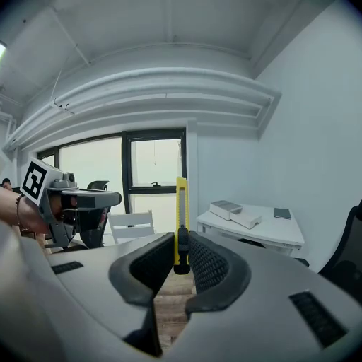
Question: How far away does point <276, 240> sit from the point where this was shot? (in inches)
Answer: Roughly 18 inches.

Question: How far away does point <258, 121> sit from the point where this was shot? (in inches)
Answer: Roughly 47 inches.

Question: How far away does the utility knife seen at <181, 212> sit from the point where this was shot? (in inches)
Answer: Roughly 5 inches.

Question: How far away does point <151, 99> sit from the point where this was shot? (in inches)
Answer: Roughly 42 inches.

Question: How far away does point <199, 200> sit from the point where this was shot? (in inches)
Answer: Roughly 51 inches.

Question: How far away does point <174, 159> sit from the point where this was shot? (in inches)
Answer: Roughly 61 inches.

